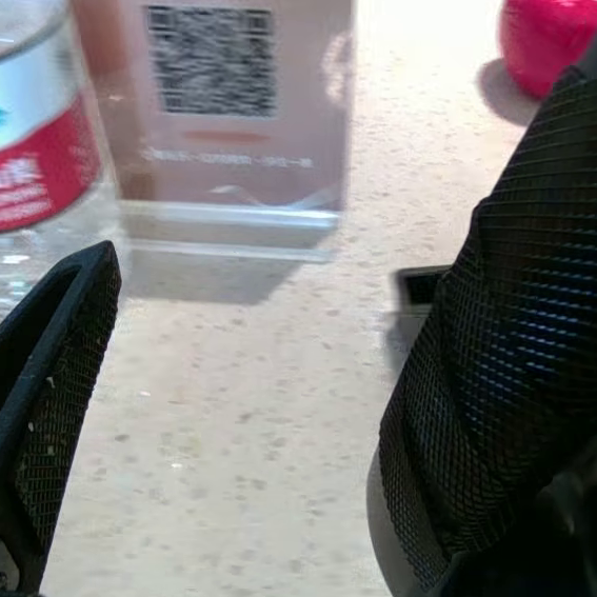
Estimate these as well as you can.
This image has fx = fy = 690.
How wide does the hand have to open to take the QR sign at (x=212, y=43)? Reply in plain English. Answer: Just about 46mm.
